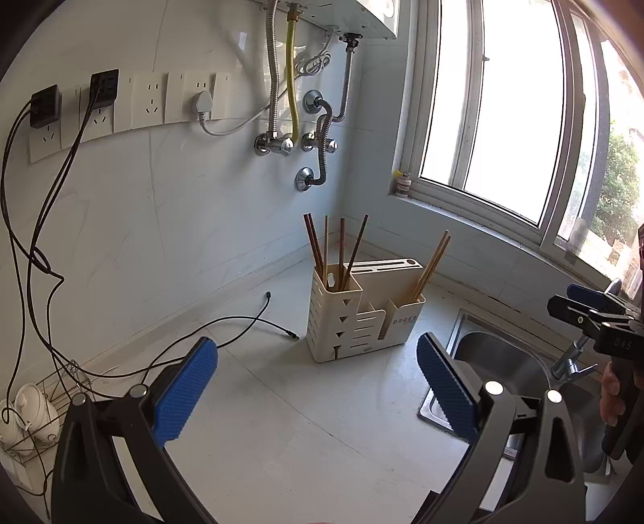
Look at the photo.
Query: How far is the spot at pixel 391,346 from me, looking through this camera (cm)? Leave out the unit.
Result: 49.0
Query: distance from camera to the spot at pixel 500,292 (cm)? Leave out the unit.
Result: 59.0
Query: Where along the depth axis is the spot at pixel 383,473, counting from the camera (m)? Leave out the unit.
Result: 0.266
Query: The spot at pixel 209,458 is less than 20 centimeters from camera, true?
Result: No
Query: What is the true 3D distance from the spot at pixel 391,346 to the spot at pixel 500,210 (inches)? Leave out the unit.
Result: 20.2
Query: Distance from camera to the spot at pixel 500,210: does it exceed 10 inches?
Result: Yes
